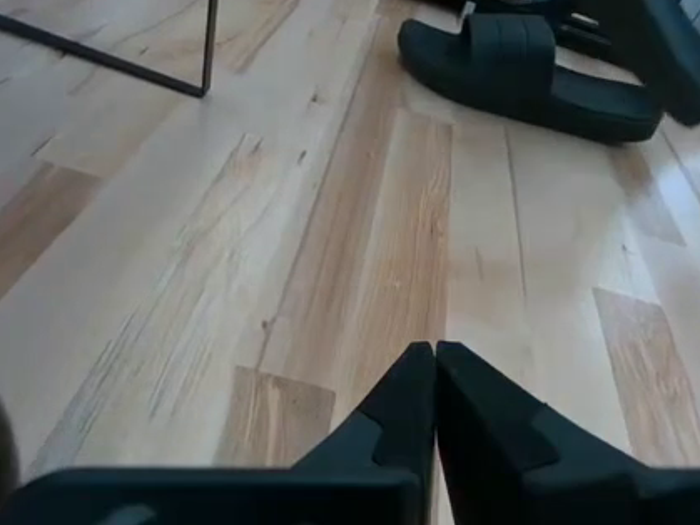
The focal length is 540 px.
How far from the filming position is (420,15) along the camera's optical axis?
0.585 meters

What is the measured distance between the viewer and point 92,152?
0.289 metres

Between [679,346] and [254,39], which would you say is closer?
[679,346]

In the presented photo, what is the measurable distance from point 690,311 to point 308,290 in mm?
234

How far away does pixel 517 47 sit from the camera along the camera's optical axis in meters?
0.416

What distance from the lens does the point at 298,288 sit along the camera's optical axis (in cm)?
25.2

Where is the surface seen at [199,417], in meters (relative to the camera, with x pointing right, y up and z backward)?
(-0.053, -0.055, -0.195)

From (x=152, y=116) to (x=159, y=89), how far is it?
33 millimetres

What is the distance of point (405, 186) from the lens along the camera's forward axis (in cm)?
33.6

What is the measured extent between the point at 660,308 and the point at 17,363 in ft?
1.051

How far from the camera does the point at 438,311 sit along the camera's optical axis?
26.3 centimetres

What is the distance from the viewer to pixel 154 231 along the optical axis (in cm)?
25.8

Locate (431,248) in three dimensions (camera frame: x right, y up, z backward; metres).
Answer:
(0.046, 0.008, -0.297)

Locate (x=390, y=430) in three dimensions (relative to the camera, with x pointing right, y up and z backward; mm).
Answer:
(5, -21, -67)

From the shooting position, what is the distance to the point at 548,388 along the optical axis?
24.2 centimetres

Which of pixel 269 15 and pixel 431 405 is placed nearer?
pixel 431 405

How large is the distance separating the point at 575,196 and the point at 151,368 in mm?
307

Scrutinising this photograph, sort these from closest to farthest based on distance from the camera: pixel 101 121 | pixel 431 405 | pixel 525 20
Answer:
pixel 431 405
pixel 101 121
pixel 525 20

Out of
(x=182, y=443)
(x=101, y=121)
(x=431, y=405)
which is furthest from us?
(x=101, y=121)

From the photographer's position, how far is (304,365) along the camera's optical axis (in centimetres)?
22.2

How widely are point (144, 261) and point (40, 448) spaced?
0.090 m

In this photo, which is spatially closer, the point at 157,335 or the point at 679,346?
the point at 157,335

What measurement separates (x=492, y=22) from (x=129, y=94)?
27.8 centimetres
